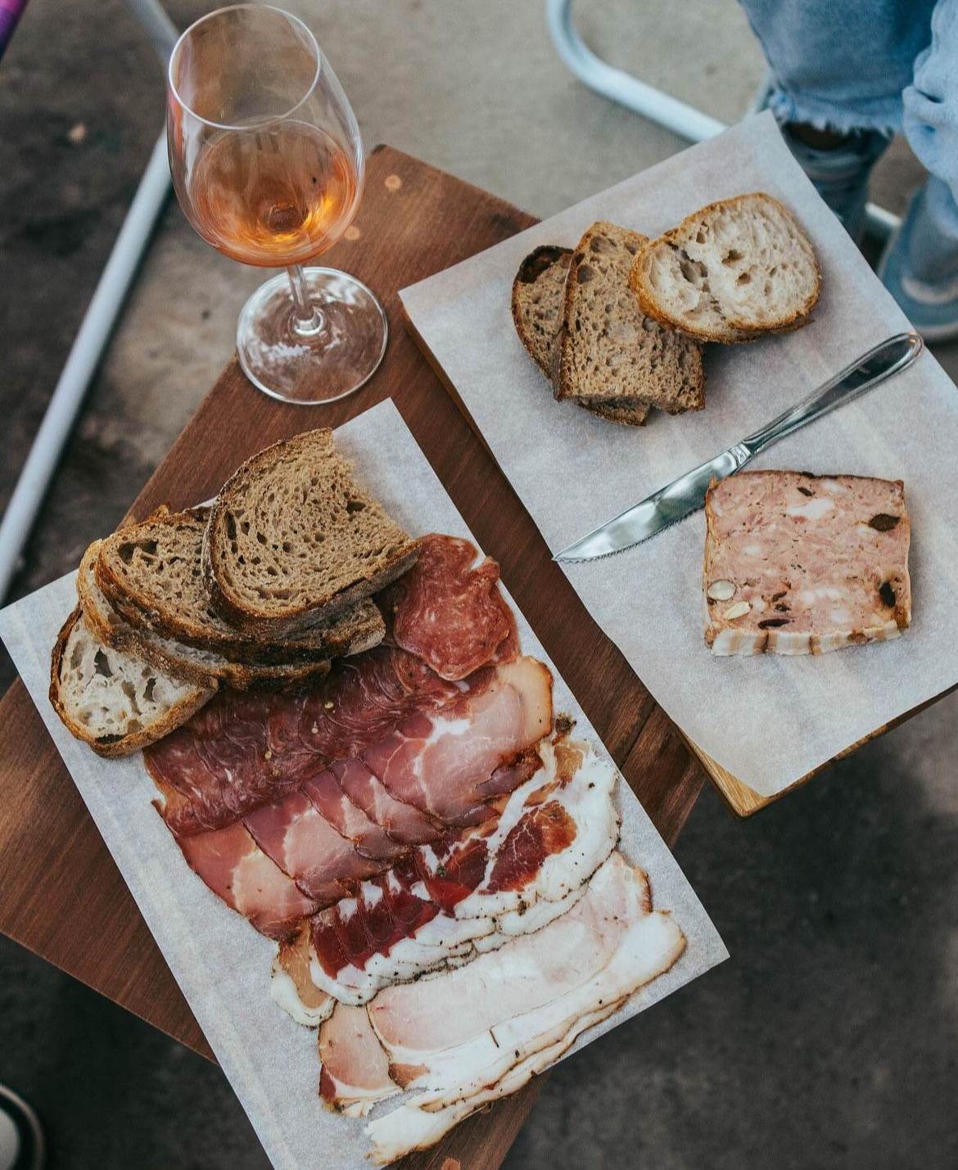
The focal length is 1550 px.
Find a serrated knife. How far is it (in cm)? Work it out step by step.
Location: (742, 452)
Edge pixels: (567, 561), (920, 340)
Apparent size = sqrt((920 - 567)^2 + (561 - 340)^2) = 416 px
Actual size ≈ 21.8 cm
Depth = focal length * actual size / apparent size = 1550 * 21.8 / 416 = 81.2 cm
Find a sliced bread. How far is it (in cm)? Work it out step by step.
Location: (186, 608)
Edge pixels: (97, 555), (368, 648)
Apparent size = sqrt((368 - 97)^2 + (648 - 555)^2) = 287 px
Actual size ≈ 14.1 cm
Depth = focal length * actual size / apparent size = 1550 * 14.1 / 287 = 76.1 cm
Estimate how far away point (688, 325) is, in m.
0.804
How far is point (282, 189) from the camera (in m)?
0.719
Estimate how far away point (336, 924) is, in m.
0.780
